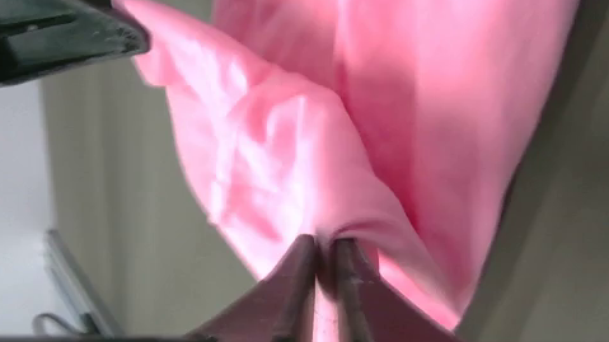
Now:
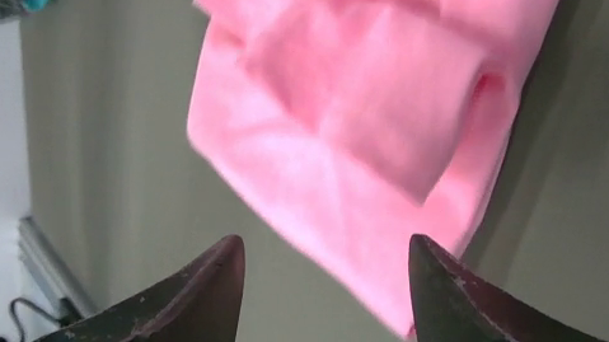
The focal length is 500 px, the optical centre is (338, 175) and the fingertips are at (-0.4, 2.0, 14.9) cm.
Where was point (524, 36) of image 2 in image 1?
[509, 125]
